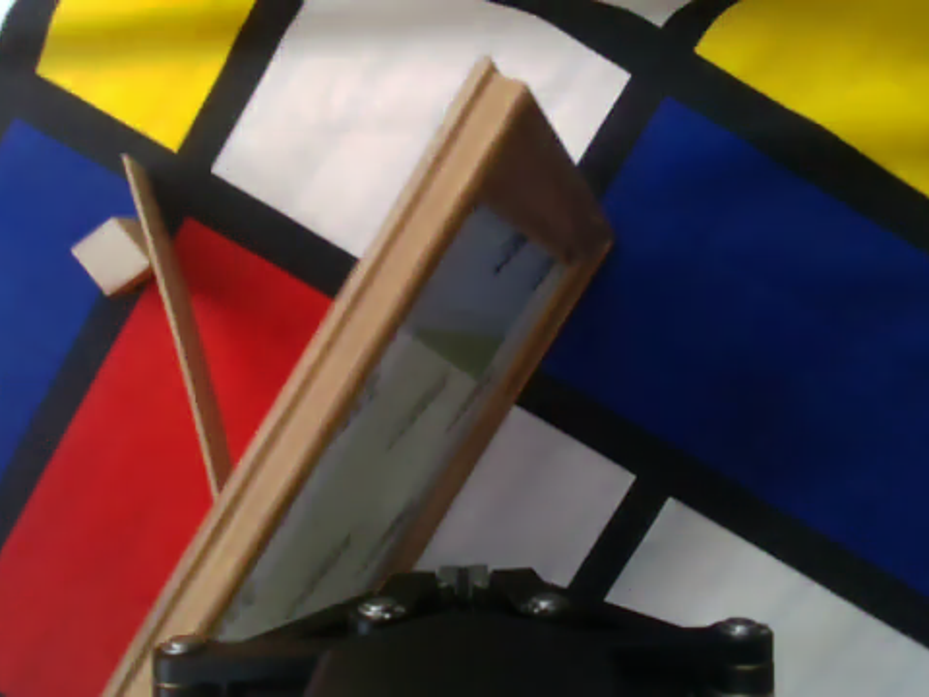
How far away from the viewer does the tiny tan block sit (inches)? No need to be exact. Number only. 18
